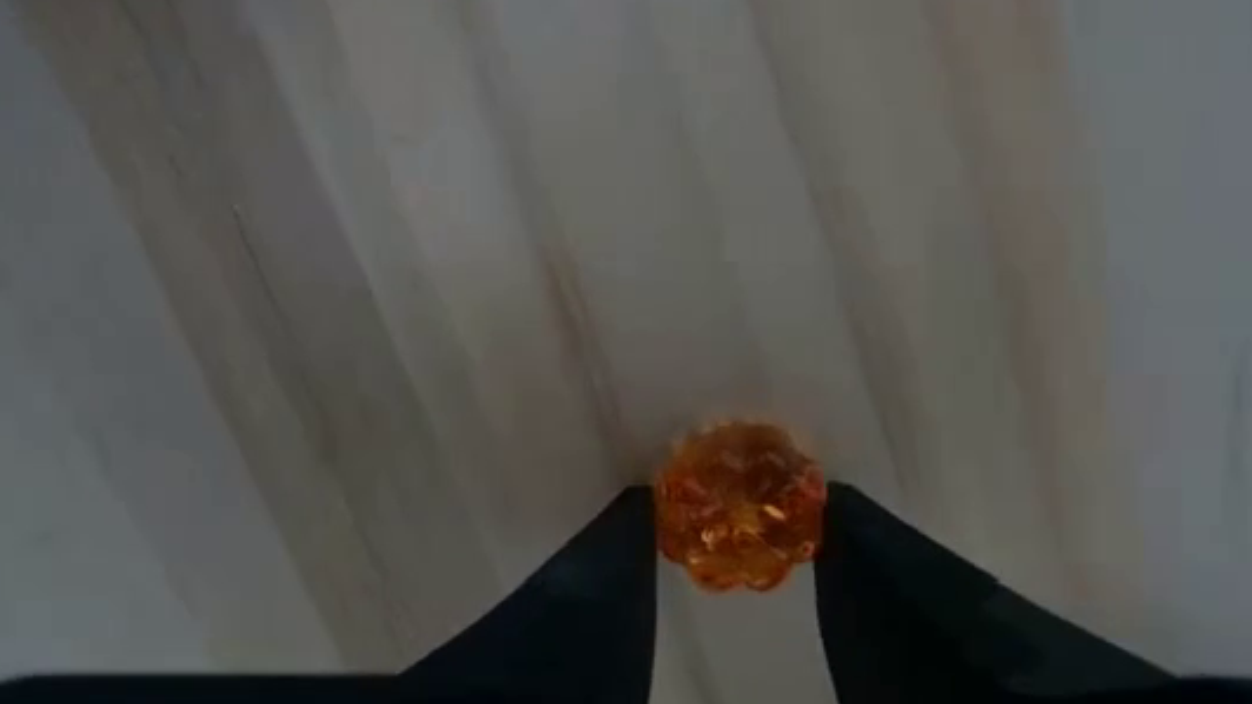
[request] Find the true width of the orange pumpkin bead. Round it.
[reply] Roughly 0.02 m
